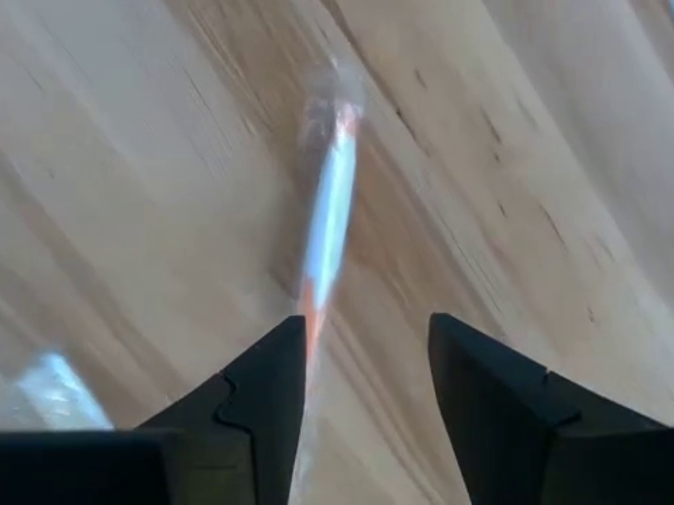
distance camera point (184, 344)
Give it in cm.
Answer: Approximately 17.0 centimetres.
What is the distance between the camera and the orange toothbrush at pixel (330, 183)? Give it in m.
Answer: Approximately 0.165 metres.
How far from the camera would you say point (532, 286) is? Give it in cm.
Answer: Approximately 17.7 centimetres.
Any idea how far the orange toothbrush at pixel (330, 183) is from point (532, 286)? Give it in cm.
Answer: Approximately 8.8 centimetres.
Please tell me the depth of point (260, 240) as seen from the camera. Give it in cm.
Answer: Approximately 16.7 centimetres.
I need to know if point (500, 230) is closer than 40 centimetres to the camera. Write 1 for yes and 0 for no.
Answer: 1
